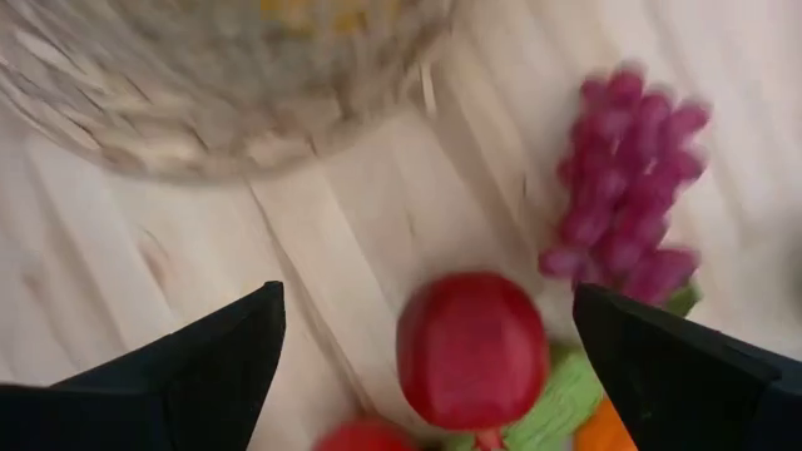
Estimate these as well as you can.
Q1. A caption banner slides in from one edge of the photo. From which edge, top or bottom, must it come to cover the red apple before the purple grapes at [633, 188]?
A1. bottom

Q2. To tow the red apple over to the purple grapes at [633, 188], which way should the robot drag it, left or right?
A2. right

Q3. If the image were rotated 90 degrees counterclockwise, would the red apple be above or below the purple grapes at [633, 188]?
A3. below

